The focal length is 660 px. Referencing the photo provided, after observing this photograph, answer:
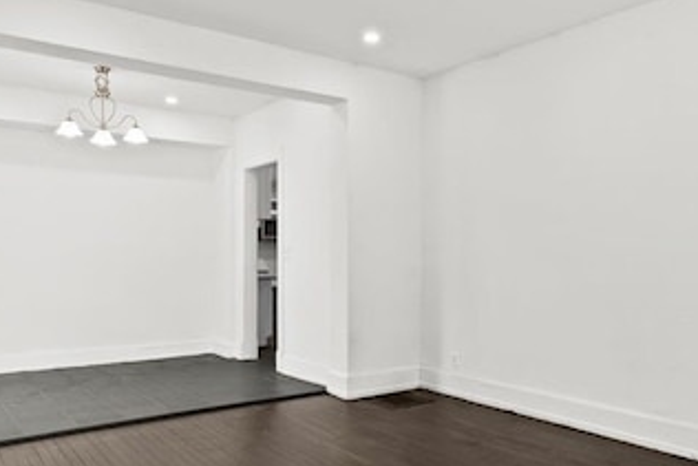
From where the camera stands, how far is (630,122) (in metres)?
4.17

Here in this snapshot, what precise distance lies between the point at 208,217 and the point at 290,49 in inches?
136

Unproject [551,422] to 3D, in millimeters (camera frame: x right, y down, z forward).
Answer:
(1494, 1396, 4610)

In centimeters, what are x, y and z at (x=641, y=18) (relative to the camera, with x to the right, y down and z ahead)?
(193, -141, 411)

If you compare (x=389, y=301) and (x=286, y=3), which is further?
(x=389, y=301)

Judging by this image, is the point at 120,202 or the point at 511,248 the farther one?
the point at 120,202

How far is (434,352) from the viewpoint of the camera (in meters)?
5.87

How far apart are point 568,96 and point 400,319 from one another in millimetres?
2468

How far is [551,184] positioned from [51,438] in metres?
3.89

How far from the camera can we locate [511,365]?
16.6 feet

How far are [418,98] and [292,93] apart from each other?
1245 millimetres

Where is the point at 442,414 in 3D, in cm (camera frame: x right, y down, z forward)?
(75, 141, 499)

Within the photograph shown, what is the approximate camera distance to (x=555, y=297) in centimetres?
467

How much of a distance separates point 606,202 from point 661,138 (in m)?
0.57

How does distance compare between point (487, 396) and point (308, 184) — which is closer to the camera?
point (487, 396)

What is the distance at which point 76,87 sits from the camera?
678cm

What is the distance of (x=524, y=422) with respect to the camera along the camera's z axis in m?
4.66

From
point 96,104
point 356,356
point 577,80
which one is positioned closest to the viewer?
point 577,80

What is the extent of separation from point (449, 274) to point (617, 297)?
1.76m

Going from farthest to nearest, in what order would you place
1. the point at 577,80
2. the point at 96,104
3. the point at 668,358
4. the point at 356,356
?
the point at 96,104 > the point at 356,356 > the point at 577,80 > the point at 668,358

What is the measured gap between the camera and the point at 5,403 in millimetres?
5750

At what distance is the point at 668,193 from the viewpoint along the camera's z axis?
3.89m

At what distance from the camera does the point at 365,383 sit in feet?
18.6
